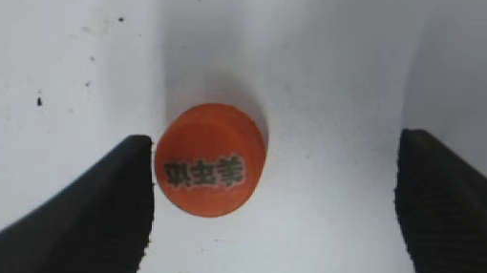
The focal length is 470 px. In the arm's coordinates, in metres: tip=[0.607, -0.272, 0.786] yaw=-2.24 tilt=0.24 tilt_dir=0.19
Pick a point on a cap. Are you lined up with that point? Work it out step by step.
Cap: pixel (210, 158)
Going straight down, the gripper lands at: (282, 151)
Offset right in the image ≈ -0.017 m
Offset up in the image ≈ 0.003 m
Image right, in the arm's axes = (cos(yaw), sin(yaw)) = (cos(-2.24), sin(-2.24)) = (-0.620, -0.784)
Image up, in the arm's axes = (-sin(yaw), cos(yaw)) = (0.784, -0.620)
Move = offset right × image right + offset up × image up = -0.017 × (-0.620, -0.784) + 0.003 × (0.784, -0.620) = (0.013, 0.011) m
Target = tip + move = (0.607, -0.272) + (0.013, 0.011) = (0.620, -0.261) m
Length of the move = √(0.013² + 0.011²) = 0.017 m
Lined up (within 0.02 m)? 0.017 < 0.02, so yes
